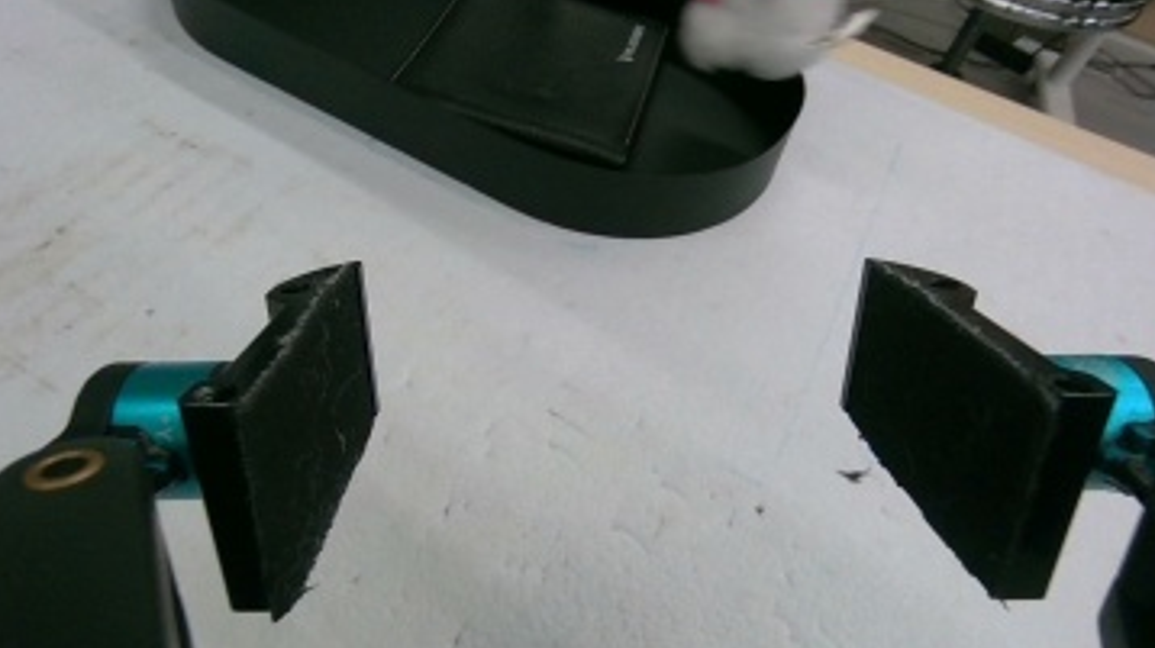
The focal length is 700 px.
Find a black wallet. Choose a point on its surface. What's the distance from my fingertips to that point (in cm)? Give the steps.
Where the fingertips would meet: pixel (609, 385), depth ~ 11.2 cm
Black wallet: pixel (537, 62), depth ~ 30.0 cm
Forward = object depth - fingertip depth = 30.0 - 11.2 = 18.8 cm
Right of the fingertips ~ -1.6 cm
Down from the fingertips ~ -12.7 cm
Straight-line distance = sqrt(forward**2 + right**2 + down**2) = sqrt(18.8**2 + (-1.6)**2 + (-12.7)**2) = 22.7 cm
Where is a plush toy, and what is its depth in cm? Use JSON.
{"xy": [763, 27], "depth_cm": 25.6}
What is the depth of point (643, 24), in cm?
33.0
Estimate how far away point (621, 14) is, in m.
0.33
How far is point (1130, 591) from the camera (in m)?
0.07
